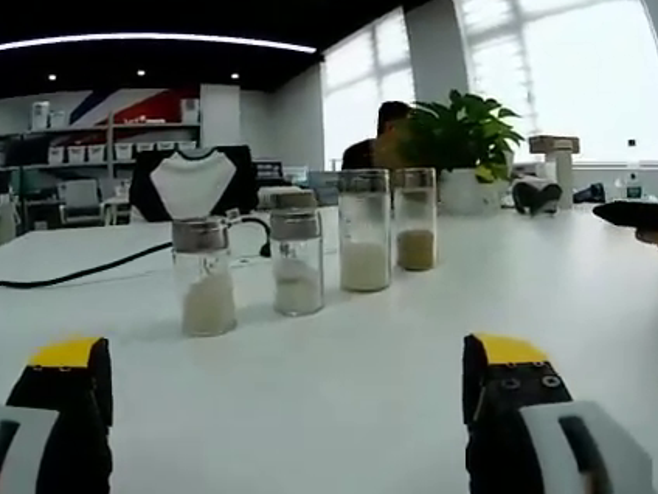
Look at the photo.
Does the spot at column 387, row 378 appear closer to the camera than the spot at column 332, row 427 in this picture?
no
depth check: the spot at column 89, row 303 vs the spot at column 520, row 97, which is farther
It would be the spot at column 520, row 97.
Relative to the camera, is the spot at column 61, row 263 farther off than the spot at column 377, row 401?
yes
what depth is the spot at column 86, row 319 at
About 22.5 cm.
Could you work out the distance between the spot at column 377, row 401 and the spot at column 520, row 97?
Looks like 263.2 cm.
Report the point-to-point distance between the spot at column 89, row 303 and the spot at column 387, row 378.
28.2 cm
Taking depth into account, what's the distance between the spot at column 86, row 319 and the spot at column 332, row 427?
Straight line: 23.0 cm.
